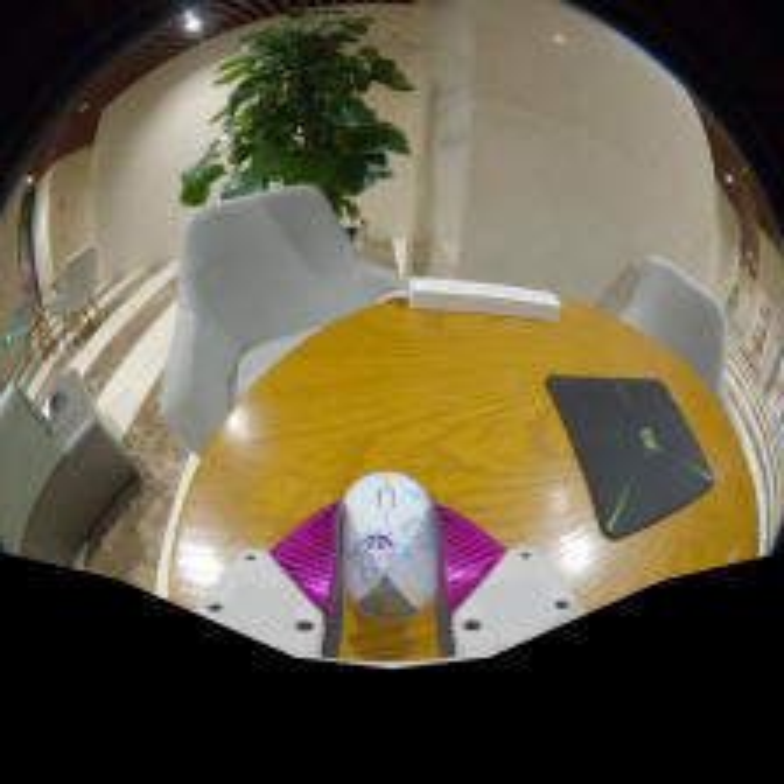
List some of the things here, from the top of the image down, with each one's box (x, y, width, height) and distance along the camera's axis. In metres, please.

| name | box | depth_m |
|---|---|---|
| gray chair | [161, 186, 249, 269] | 0.800 |
| white power strip | [410, 276, 150, 46] | 0.404 |

